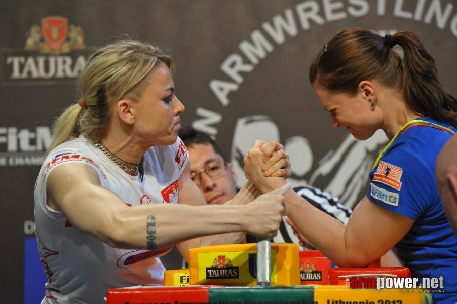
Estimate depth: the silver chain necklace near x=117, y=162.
Estimated at 197.0 cm.
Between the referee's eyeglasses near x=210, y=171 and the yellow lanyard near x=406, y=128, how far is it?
It's about 102.4 cm.
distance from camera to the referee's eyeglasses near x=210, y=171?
Roughly 274.3 cm from the viewpoint.
